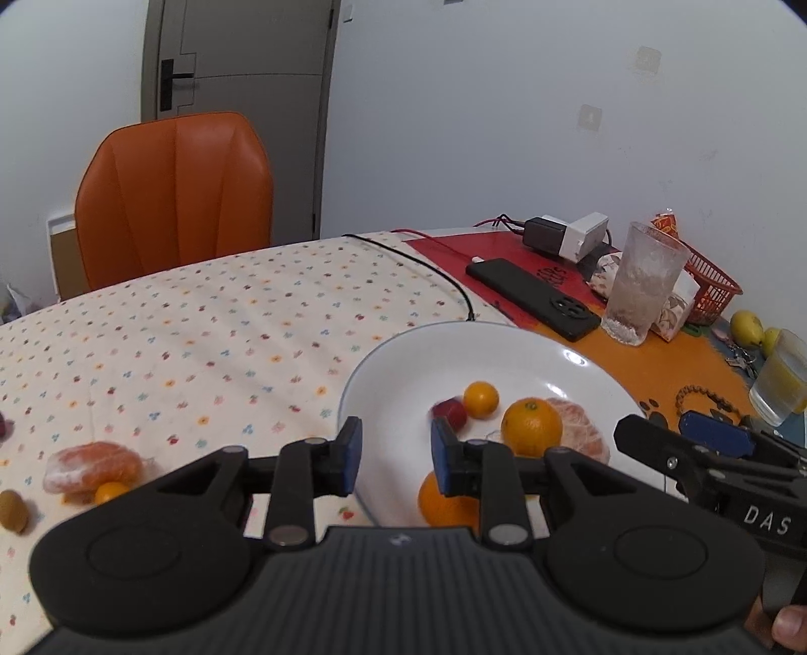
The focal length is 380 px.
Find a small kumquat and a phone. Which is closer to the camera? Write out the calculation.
Small kumquat: pixel (480, 399), depth ≈ 24.2 cm
Phone: pixel (532, 298), depth ≈ 40.5 cm
Compare the depths: 24.2 < 40.5
Answer: small kumquat
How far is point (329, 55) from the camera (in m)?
1.397
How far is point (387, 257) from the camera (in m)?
0.452
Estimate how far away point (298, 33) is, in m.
1.253
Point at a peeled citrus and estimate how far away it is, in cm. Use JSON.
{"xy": [94, 466], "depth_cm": 14.4}
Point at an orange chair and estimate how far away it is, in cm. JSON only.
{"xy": [177, 197], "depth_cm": 72.5}
